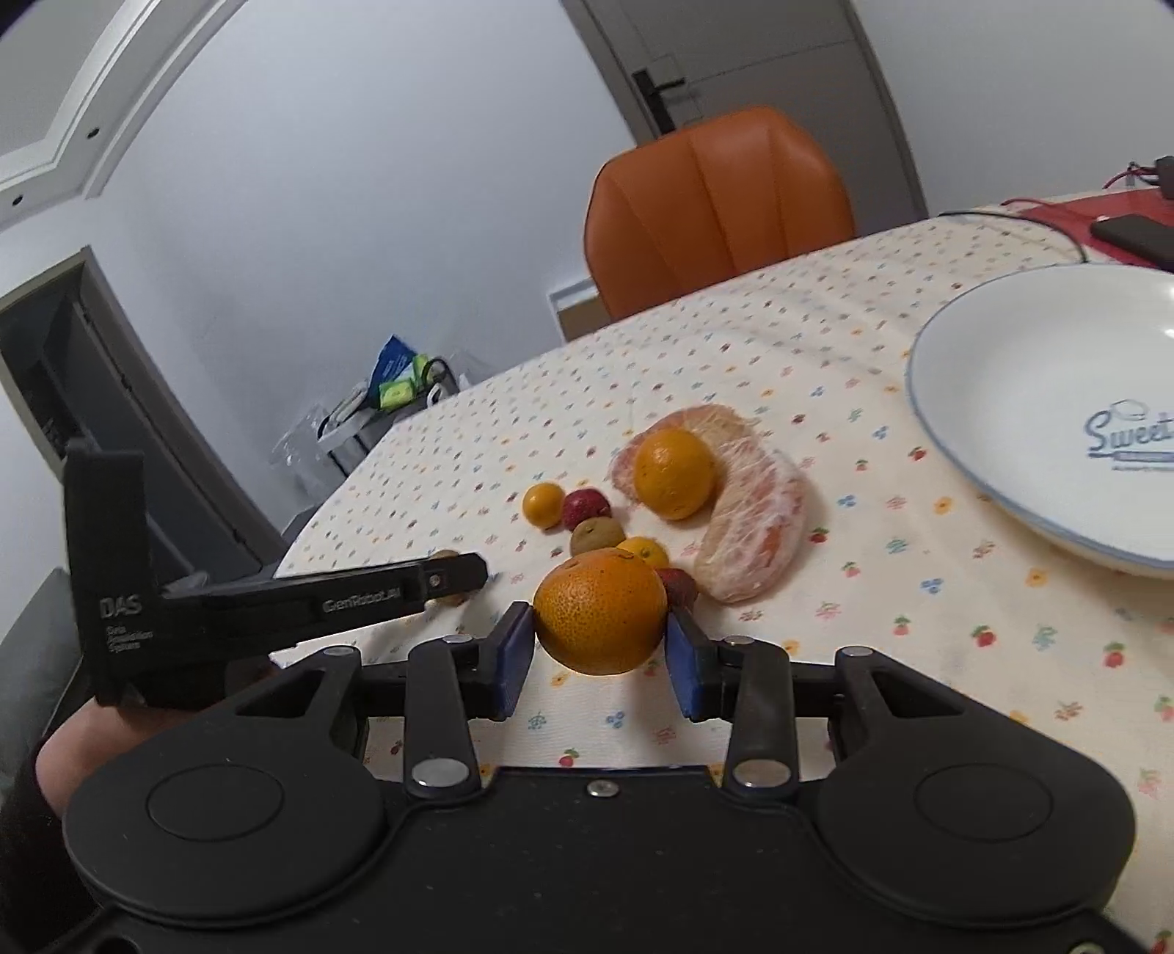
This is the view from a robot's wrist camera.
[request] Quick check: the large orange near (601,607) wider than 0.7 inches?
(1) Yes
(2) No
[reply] 1
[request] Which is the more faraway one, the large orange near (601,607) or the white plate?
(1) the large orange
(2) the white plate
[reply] 2
